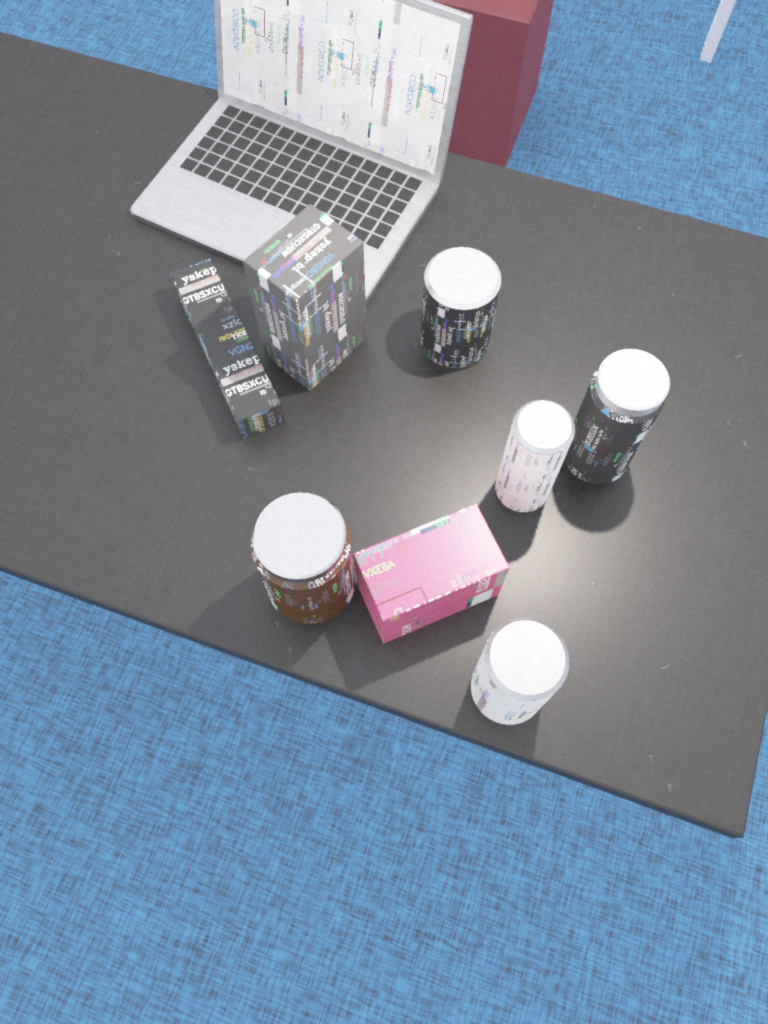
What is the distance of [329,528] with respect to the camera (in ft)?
2.265

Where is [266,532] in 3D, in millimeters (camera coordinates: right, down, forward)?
(-95, 17, 689)

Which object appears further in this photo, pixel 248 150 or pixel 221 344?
pixel 248 150

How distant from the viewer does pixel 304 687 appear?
1.617m

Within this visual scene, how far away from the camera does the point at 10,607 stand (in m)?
1.680

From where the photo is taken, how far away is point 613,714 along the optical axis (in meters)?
0.760

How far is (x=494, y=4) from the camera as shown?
5.794 ft

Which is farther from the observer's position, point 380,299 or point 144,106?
point 144,106

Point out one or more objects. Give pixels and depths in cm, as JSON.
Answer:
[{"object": "can", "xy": [534, 455], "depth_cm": 72.2}]

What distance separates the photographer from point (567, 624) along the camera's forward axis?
79.3 cm

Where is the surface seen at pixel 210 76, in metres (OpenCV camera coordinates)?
(-0.460, -1.154, 2.248)

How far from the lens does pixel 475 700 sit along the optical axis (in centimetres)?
75.3

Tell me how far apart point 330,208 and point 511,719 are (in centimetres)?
60.4

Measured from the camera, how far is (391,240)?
3.128ft

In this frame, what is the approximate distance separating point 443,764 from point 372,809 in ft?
0.499

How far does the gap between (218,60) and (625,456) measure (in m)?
0.674

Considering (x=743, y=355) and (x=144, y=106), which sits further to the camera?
(x=144, y=106)

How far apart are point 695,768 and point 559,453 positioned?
301mm
